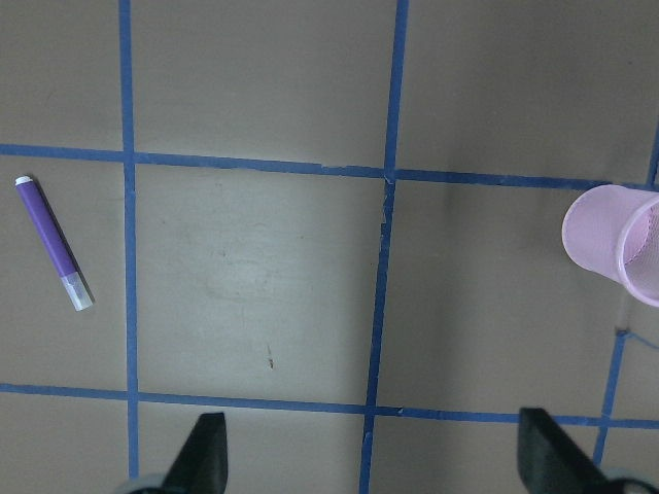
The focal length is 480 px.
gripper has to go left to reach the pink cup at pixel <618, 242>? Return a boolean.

false

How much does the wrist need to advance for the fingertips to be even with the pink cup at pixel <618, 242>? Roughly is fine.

That'd be 8 inches.

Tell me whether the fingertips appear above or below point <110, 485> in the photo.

The fingertips appear above point <110, 485> in the photo.

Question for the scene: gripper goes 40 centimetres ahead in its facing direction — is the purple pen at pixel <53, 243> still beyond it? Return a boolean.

false

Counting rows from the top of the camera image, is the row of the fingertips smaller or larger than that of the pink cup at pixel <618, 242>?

The row number is larger for the fingertips.

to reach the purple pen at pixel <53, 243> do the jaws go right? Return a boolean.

false

